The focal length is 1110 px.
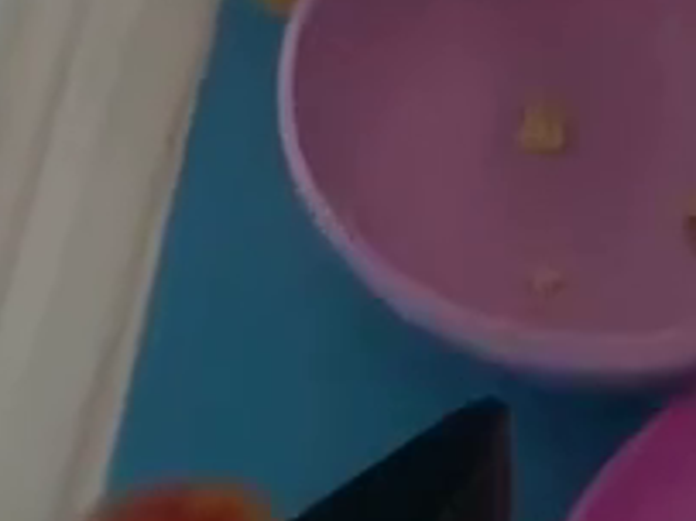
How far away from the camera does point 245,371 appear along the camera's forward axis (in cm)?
32.4

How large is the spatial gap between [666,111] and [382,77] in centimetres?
8.4

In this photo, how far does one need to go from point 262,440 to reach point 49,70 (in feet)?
0.481

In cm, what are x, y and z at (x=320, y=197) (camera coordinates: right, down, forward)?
(-0.5, -1.4, 25.8)

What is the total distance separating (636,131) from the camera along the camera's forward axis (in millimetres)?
316

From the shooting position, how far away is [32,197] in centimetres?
36.5

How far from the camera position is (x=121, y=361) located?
335 mm

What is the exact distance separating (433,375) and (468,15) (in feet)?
0.337

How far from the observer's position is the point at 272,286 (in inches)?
13.18

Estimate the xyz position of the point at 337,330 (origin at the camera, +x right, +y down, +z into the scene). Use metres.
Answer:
(-0.001, 0.020, 0.325)

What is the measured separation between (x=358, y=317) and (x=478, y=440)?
0.758 ft

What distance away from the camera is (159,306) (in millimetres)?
339

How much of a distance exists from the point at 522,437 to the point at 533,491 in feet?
0.051

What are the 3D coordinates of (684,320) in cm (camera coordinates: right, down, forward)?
(8.3, 1.5, 26.9)

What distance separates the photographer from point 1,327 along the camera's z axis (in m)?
0.347

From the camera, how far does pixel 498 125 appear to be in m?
0.321

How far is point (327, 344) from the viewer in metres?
0.323
